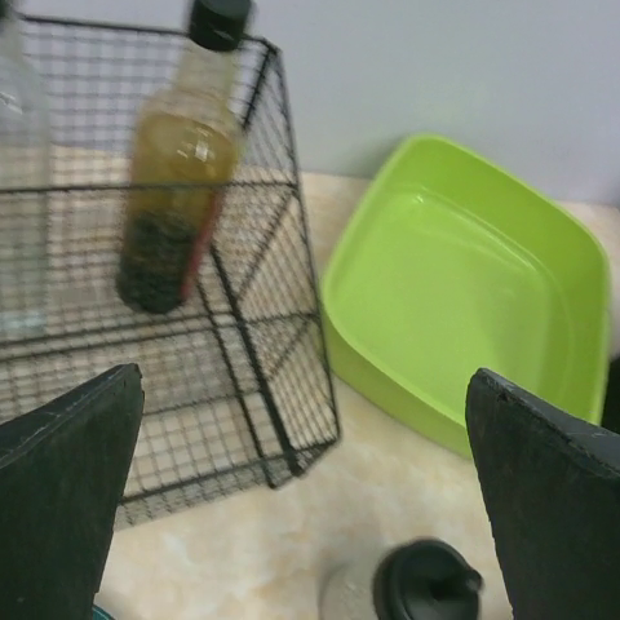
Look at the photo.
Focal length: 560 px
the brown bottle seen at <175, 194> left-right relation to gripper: left
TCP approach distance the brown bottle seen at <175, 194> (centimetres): 18.9
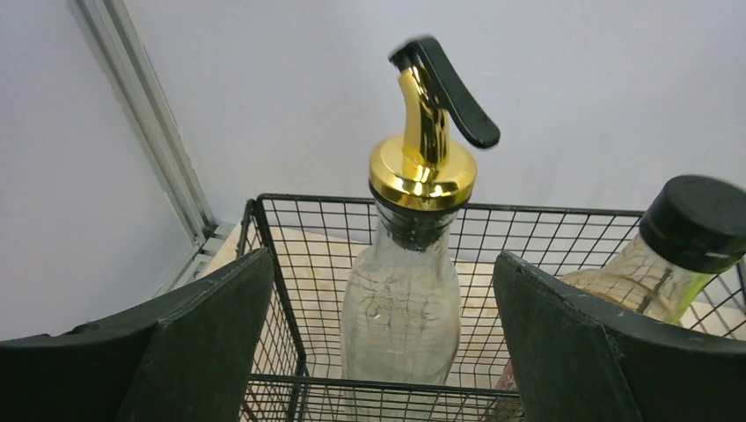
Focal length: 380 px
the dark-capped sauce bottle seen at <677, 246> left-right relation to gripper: right
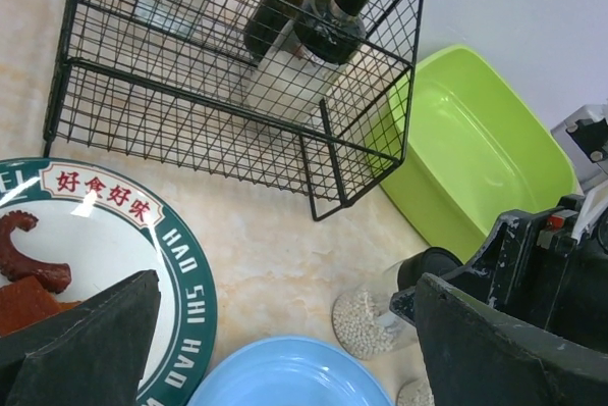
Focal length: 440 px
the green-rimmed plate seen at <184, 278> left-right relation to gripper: left
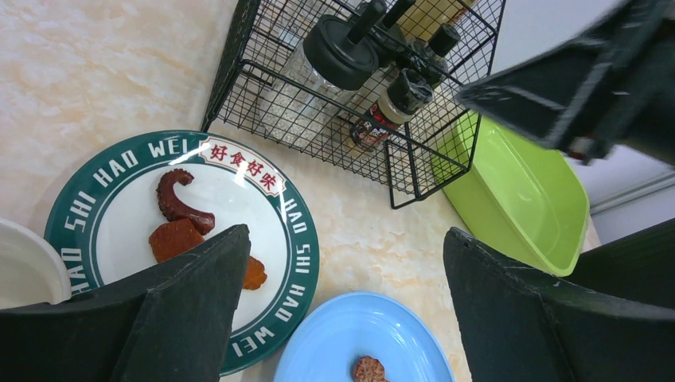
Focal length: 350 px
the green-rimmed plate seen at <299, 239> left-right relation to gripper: left
